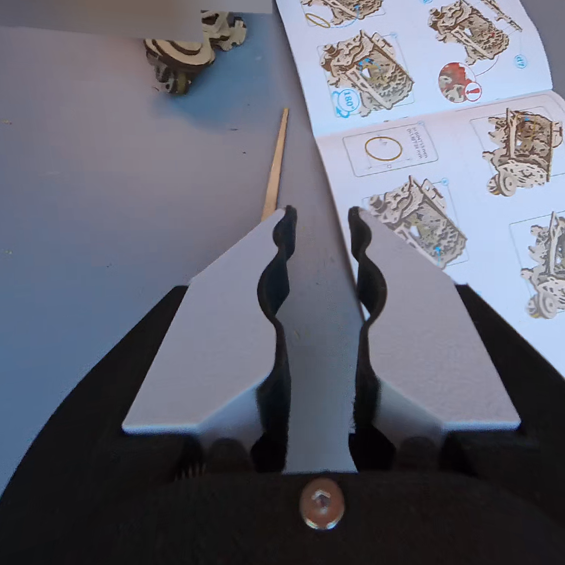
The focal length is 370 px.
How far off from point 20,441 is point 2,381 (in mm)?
26

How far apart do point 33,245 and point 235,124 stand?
110 millimetres

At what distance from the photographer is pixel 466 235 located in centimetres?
17.5

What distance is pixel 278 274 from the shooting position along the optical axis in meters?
0.104

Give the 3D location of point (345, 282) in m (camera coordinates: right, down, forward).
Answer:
(0.031, -0.001, 0.177)

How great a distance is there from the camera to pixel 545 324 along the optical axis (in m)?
0.167

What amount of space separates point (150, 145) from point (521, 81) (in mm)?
204

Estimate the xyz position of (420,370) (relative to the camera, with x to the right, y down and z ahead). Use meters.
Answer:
(0.027, 0.017, 0.072)

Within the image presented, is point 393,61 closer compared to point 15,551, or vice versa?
point 15,551

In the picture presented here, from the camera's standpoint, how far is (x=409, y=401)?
0.067m

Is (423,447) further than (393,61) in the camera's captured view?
No

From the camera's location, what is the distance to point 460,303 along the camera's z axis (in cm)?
8.5

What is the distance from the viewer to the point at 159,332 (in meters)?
0.087

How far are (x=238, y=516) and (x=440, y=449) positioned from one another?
1.36 inches

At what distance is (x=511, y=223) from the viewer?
0.174m

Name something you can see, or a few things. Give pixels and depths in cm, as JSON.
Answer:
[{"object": "thin wooden stick", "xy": [276, 164], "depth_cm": 18.5}]

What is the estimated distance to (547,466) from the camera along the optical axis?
5.6cm
